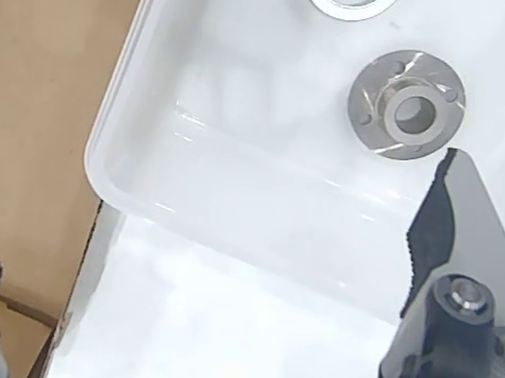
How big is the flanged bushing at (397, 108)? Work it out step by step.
Physical size ≈ 5.5 cm
Endpoints: (353, 131), (459, 78)
Size in the image = √((459 − 353)² + (131 − 78)²) = 119 px
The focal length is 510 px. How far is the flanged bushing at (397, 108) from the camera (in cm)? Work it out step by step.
Distance from the camera = focal length × physical size / size in the image = 510 × 5.5 / 119 = 23.6 cm
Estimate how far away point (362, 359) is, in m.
0.309
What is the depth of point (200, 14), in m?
0.259
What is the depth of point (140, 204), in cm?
19.0
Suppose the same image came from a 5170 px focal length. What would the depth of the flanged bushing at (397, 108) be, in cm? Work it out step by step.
Distance from the camera = focal length × physical size / size in the image = 5170 × 5.5 / 119 = 238.9 cm
